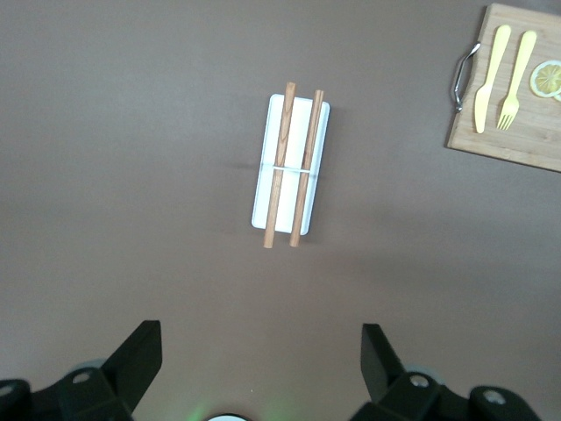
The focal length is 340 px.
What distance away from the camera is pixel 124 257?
65.5 centimetres

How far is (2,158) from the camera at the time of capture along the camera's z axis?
2.056ft

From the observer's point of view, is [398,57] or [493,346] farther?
[493,346]

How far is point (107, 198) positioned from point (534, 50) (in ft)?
2.601

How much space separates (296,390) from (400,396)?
0.669 m

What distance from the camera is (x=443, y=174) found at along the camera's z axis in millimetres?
616

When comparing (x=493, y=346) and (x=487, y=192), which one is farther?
(x=493, y=346)

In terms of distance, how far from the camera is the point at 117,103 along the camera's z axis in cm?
60.6

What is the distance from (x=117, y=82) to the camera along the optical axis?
1.970 ft

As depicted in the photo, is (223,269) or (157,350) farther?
(223,269)

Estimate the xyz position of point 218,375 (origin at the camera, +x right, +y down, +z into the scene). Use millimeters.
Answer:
(-132, 331, 693)

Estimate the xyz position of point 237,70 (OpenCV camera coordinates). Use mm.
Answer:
(-81, -252, 593)

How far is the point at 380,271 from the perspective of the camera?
649mm

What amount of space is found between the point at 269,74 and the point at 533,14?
0.446 metres

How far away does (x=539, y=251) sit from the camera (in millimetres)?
635

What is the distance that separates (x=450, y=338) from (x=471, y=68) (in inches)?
19.91

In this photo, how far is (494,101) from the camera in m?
0.578

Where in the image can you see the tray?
[292,164]
